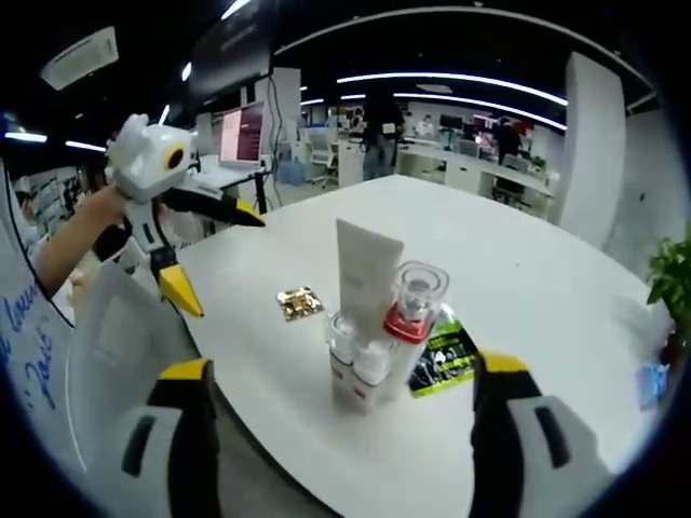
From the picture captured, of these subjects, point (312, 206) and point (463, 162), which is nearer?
point (312, 206)

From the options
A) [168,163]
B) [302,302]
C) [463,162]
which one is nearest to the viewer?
[168,163]

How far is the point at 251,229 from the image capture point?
0.595 meters

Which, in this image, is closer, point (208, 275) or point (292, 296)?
point (292, 296)

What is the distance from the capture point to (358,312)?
0.628ft

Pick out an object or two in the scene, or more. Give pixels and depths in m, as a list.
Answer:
- red collar (407,326): 0.159 m

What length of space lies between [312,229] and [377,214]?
0.212 metres

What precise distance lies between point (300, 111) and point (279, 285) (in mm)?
4895

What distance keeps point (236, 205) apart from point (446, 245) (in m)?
0.466

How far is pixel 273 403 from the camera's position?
0.214m

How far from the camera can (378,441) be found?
0.176 m

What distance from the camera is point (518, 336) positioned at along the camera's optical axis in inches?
10.70

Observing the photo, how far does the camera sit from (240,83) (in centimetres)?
48.1

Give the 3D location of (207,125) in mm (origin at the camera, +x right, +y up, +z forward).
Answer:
(-2682, 2617, 3333)

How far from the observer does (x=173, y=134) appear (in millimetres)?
144

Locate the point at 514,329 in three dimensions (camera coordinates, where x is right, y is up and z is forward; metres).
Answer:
(0.285, -0.120, 0.285)

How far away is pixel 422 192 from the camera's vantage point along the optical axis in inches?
34.89

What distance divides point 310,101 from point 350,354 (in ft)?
17.806
